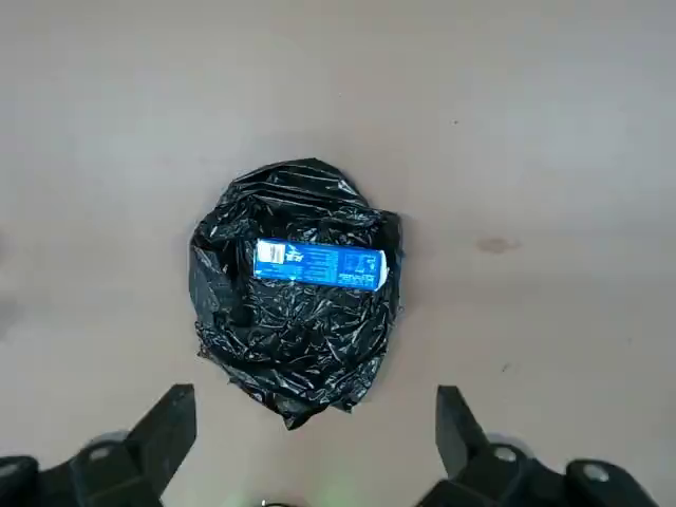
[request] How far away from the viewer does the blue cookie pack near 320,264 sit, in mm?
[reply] 573 mm.
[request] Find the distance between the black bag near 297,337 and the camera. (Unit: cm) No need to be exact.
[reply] 65 cm.
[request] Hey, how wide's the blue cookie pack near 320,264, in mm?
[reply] 58 mm.
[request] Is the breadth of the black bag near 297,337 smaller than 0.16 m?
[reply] No.
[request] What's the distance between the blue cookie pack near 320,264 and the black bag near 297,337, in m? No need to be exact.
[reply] 0.15 m.
